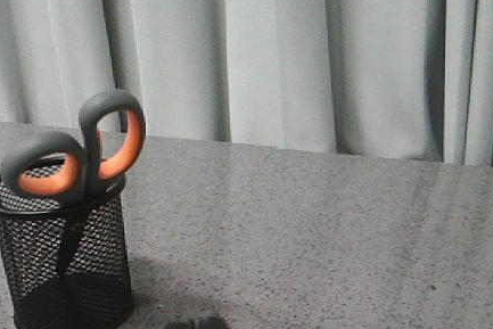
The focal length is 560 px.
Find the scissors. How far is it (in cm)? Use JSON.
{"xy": [85, 175], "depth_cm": 30.2}
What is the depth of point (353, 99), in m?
0.677
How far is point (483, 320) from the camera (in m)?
0.364
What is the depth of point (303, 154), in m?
0.643
